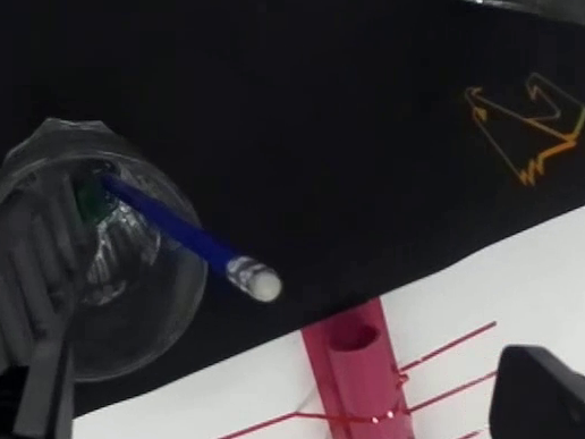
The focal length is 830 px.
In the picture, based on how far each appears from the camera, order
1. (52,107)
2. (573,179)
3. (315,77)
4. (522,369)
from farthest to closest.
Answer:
(573,179), (315,77), (52,107), (522,369)

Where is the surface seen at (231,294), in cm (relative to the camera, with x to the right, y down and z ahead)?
(-3.1, 3.8, 41.6)

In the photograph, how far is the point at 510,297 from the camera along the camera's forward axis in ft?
1.54

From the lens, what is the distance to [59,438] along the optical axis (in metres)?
0.13

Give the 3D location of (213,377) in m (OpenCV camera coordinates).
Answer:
(-0.042, 0.084, 0.432)

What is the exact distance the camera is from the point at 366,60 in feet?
1.31

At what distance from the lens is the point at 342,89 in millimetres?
401

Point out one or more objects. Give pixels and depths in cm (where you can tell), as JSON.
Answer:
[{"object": "pink tube", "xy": [378, 435], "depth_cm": 44.1}, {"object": "blue pencil", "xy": [185, 236]}, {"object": "grey slotted utensil", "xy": [3, 288], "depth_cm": 22.8}]

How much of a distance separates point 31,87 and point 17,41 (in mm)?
21

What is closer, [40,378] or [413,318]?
[40,378]

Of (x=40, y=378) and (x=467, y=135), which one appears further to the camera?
(x=467, y=135)

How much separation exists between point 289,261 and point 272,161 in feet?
0.17

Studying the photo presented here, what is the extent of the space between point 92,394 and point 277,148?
0.16 m

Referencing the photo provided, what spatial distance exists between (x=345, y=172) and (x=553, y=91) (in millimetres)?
109

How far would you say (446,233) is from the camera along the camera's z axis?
442 millimetres

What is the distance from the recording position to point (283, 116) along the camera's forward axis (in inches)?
15.59

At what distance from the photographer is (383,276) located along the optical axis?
1.439 ft

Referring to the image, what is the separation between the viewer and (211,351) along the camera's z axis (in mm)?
423
